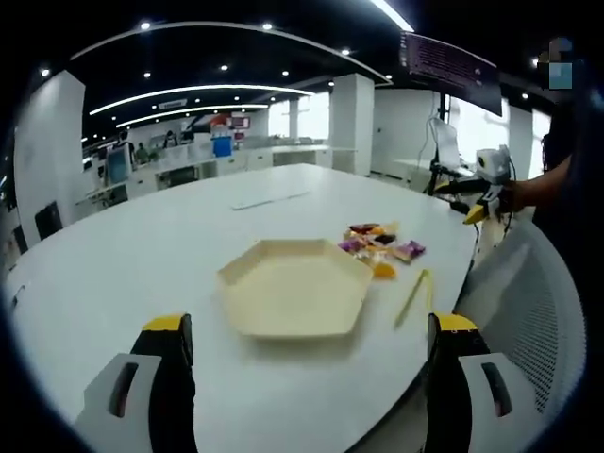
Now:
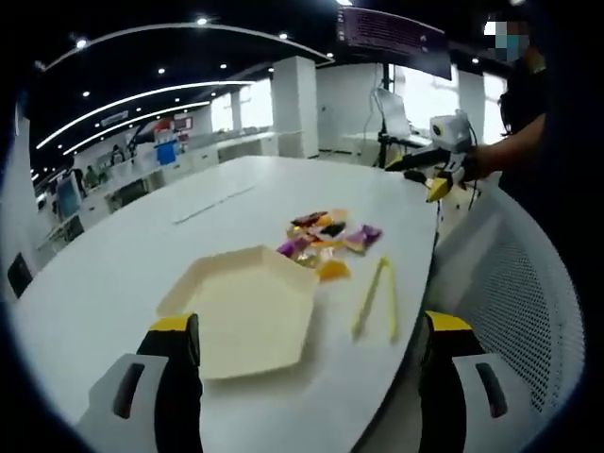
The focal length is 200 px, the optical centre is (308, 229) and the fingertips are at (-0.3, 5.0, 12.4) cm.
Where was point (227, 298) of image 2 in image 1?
[286, 277]
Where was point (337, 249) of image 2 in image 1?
[388, 254]
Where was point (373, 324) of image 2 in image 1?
[410, 321]
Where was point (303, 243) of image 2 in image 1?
[358, 245]
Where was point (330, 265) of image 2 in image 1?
[381, 267]
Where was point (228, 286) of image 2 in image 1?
[288, 268]
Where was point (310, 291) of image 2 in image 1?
[365, 281]
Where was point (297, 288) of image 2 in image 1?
[354, 277]
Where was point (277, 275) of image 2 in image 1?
[336, 265]
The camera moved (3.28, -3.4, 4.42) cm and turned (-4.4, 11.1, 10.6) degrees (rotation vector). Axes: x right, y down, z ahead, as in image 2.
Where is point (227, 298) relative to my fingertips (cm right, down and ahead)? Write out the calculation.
Same point in image 1: (286, 277)
Lens distortion: too large to triangulate
Depth: about 25.2 cm
Right of the camera: about -11.3 cm
Down from the camera: about 9.7 cm
From the fingertips = (right, down, depth) - fingertips = (-11.3, 9.7, 25.2) - (-0.3, 5.0, 12.4) = (-11.0, 4.7, 12.8) cm
If I closed now, would that point be between the fingertips? no
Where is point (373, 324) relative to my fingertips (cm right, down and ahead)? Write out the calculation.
Same point in image 1: (410, 321)
Lens distortion: large, but it has little effect on this depth
Without the rotation = (410, 321) rotated by (4.4, -11.1, -10.6) degrees = (375, 282)
Parallax in y = 282 - 324 = -42 px
Pixels from centre = 282 - 229 = 53 px
Depth = (focal length * move down - pixels from centre * move ahead) / parallax = (200 * (-3.4) - 53 * 4.42) / (-42) = (-680 - 234.26) / (-42) = -914.26 / (-42) = 21.8 cm
Right of the camera: about 8.1 cm
Down from the camera: about 11.7 cm
From the fingertips = (right, down, depth) - fingertips = (8.1, 11.7, 21.8) - (-0.3, 5.0, 12.4) = (8.4, 6.7, 9.4) cm
If I closed now, would that point be between the fingertips? no
